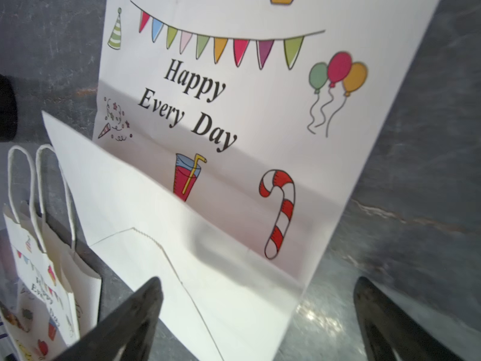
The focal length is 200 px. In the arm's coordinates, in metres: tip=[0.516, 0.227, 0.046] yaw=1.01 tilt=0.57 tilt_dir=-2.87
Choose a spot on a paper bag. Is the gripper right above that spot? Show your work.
Paper bag: pixel (47, 283)
Where the gripper would land: (276, 264)
Error right in the image ≈ -0.300 m
Error up in the image ≈ -0.089 m
Image right, in the arm's axes = (cos(yaw), sin(yaw)) = (cos(1.01), sin(1.01)) = (0.532, 0.847)
Image up, in the arm's axes = (-sin(yaw), cos(yaw)) = (-0.847, 0.532)
Move = error right × image right + error up × image up = -0.300 × (0.532, 0.847) + (-0.089) × (-0.847, 0.532) = (-0.084, -0.301) m
Target = tip + move = (0.516, 0.227) + (-0.084, -0.301) = (0.432, -0.074) m
Length of the move = √((-0.084)² + (-0.301)²) = 0.313 m
Lined up (within 0.02 m)? 0.313 ≥ 0.02, so no
